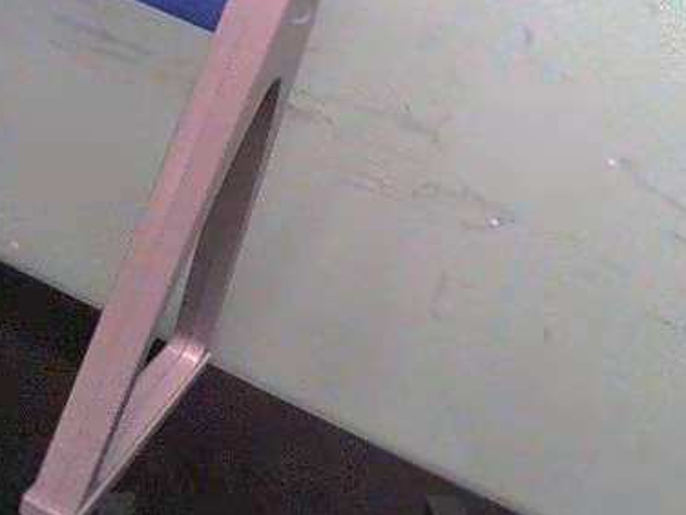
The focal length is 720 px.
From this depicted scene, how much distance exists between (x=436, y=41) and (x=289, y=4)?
13.7 cm

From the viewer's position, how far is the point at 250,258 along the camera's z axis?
418 mm

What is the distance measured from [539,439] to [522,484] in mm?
32

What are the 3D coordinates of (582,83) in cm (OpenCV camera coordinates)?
(11.5, -8.4, 37.0)

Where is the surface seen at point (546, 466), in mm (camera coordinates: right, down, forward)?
(117, 122, 431)

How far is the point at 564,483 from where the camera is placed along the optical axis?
1.418 ft

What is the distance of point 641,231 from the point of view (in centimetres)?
38.6

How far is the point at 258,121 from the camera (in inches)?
12.18

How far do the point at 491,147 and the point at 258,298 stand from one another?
0.155m

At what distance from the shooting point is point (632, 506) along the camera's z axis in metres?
0.430

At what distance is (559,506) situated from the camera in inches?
17.20

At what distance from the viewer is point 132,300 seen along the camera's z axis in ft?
0.865

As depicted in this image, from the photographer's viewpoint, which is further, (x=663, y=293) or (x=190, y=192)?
(x=663, y=293)

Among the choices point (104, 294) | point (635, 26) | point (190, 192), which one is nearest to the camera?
point (190, 192)

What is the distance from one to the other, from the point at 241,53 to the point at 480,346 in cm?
23.1

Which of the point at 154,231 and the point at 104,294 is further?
the point at 104,294

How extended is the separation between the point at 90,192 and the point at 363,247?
0.172 m

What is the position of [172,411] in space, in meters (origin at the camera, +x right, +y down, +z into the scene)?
(-0.093, 0.084, 0.381)

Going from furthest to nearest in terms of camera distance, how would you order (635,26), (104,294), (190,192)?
(104,294)
(635,26)
(190,192)

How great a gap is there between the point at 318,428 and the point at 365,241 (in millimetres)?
115

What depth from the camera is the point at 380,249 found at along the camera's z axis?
1.344 ft

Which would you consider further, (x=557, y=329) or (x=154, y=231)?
(x=557, y=329)

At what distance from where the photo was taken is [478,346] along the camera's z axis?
0.416 m
